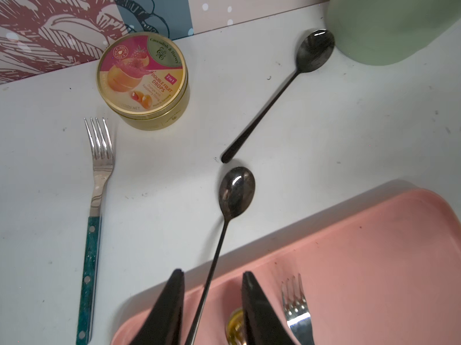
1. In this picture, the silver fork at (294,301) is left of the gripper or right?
Easy: right.
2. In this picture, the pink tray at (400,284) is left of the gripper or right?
Easy: right.
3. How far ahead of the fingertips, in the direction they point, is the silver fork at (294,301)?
5.7 cm more.
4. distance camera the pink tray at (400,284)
Looks like 20.3 cm.
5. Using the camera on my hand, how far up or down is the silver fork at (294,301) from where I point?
11.5 cm down.
